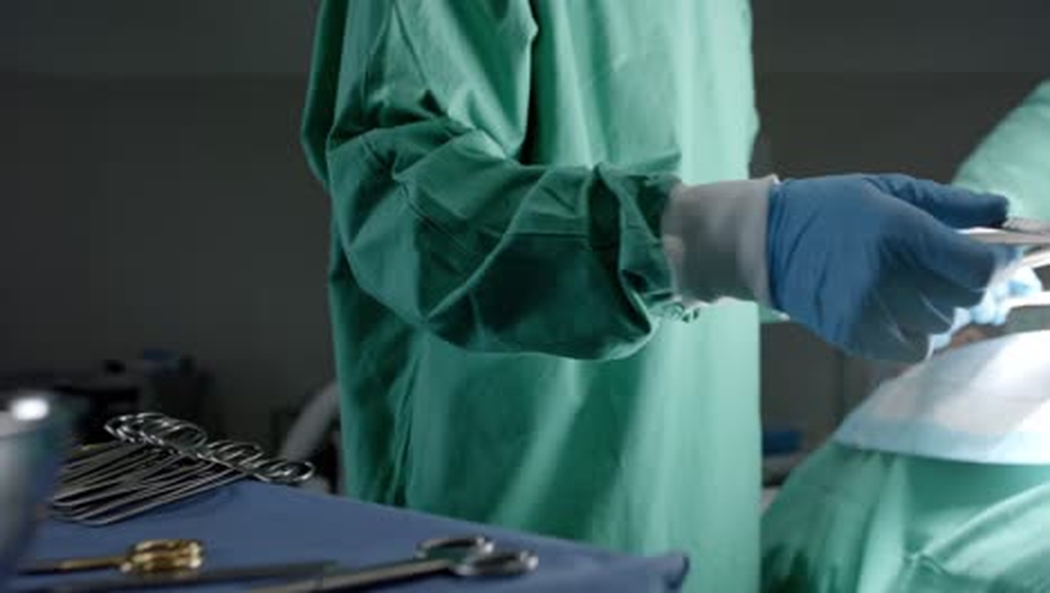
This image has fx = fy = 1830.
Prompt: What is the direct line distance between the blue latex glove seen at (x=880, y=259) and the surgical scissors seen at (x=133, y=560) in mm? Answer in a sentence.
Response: The blue latex glove seen at (x=880, y=259) and the surgical scissors seen at (x=133, y=560) are 519 mm apart.

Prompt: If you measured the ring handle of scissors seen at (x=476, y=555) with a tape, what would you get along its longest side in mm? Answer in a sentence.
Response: From one end to the other, the ring handle of scissors seen at (x=476, y=555) is roughly 65 mm.

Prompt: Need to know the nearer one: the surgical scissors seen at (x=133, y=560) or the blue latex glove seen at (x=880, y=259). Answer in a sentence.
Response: Of the surgical scissors seen at (x=133, y=560) and the blue latex glove seen at (x=880, y=259), the one in front from the camera's view is the surgical scissors.

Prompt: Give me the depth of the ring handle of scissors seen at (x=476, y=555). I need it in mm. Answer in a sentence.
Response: In this image, the depth of the ring handle of scissors seen at (x=476, y=555) is roughly 979 mm.

